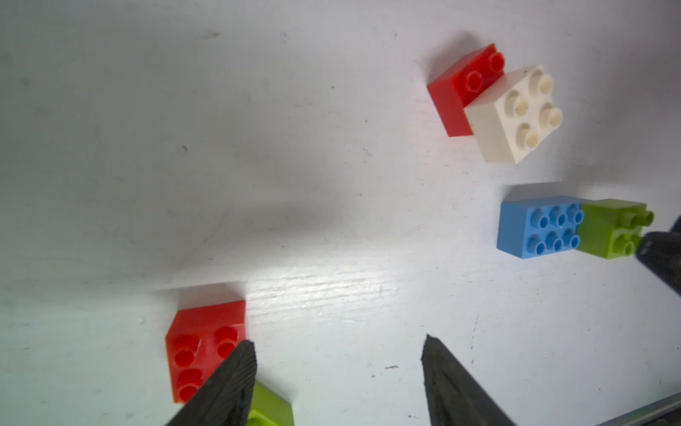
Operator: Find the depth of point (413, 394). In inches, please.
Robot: The camera is 7 in from point (413, 394).
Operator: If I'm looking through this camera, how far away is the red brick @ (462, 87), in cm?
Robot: Somewhere near 13 cm.
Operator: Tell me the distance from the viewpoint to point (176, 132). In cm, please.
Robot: It's roughly 11 cm from the lens.
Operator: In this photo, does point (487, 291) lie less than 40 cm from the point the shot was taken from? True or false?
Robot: True
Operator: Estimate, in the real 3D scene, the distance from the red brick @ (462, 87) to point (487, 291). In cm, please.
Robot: They're about 13 cm apart.
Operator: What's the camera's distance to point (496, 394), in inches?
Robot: 8 in.
